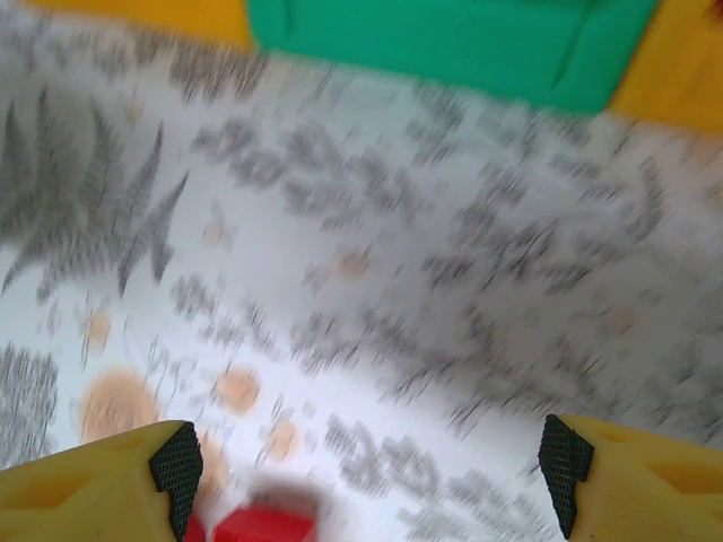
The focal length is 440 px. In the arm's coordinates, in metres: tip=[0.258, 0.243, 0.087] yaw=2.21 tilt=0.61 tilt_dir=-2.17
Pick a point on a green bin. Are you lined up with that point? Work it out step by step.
Green bin: at (452, 40)
Going straight down, the gripper lands at: (412, 392)
Gap right in the image ≈ 0.022 m
Gap up in the image ≈ 0.111 m
Image right, in the arm's axes = (cos(yaw), sin(yaw)) = (cos(2.21), sin(2.21)) = (-0.597, 0.803)
Image up, in the arm's axes = (-sin(yaw), cos(yaw)) = (-0.803, -0.597)
Move = gap right × image right + gap up × image up = 0.022 × (-0.597, 0.803) + 0.111 × (-0.803, -0.597) = (-0.102, -0.049) m
New position = tip + move = (0.258, 0.243) + (-0.102, -0.049) = (0.156, 0.194) m
Distance to move = √((-0.102)² + (-0.049)²) = 0.113 m
Lined up (within 0.02 m)? 0.113 ≥ 0.02, so no
